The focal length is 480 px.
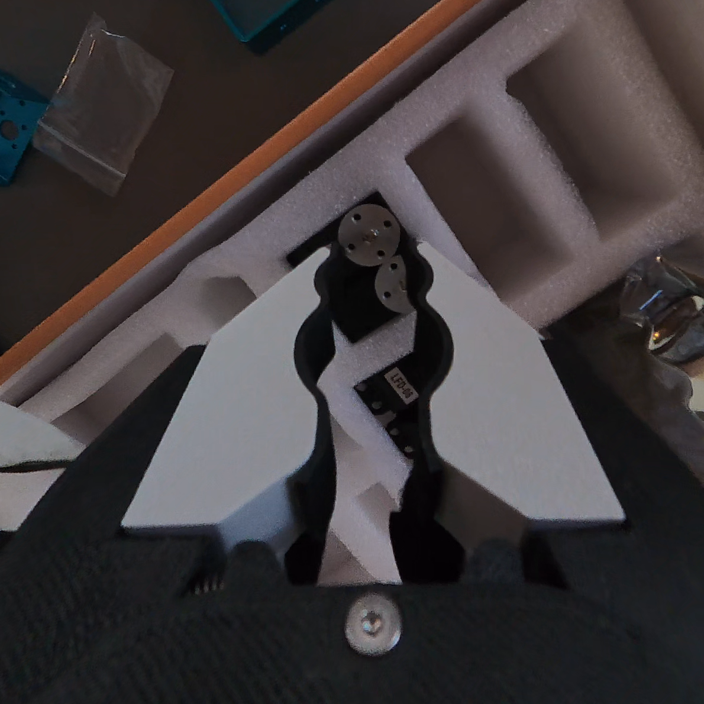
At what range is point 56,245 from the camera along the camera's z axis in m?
0.222

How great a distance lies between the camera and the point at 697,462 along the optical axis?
0.547ft

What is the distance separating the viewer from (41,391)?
0.176 metres

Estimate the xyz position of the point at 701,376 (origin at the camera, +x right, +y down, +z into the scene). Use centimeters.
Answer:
(10.7, 0.6, 14.0)

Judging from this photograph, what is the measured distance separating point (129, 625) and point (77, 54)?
0.222 meters

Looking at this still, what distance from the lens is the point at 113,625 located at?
0.060 meters

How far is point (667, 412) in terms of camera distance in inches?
6.29

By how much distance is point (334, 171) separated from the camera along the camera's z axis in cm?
14.0

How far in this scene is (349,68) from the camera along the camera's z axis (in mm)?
189

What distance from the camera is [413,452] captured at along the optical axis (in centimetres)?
19.4

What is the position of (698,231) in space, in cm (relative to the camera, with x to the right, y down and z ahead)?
(10.7, -3.8, 13.6)

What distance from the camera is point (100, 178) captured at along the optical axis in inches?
8.25

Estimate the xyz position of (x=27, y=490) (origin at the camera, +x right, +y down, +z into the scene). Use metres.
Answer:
(-0.121, 0.049, 0.198)
